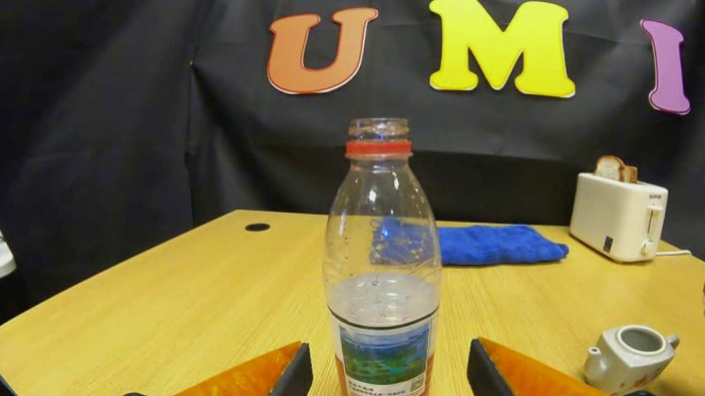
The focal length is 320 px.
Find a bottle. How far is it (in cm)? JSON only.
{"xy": [383, 238], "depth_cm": 13.0}
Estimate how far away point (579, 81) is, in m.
0.584
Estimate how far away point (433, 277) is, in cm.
14.3
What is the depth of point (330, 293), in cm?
14.2
